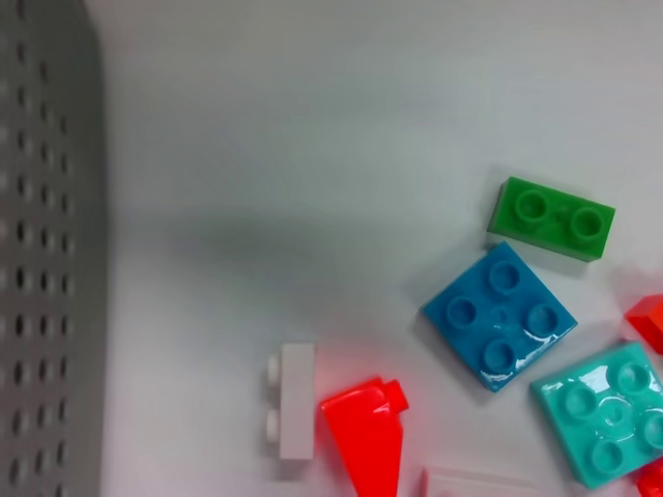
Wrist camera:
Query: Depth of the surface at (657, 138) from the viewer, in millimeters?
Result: The depth is 190 millimeters.
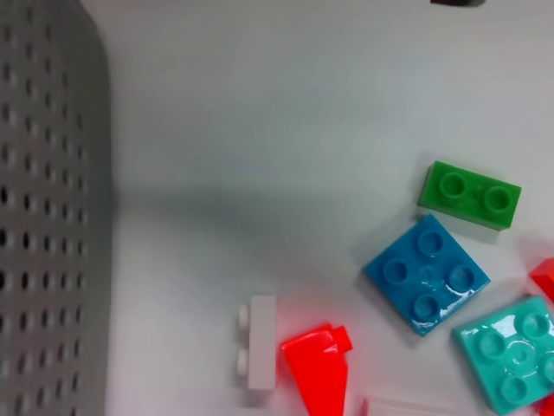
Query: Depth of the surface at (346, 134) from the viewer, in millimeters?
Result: The depth is 200 millimeters.
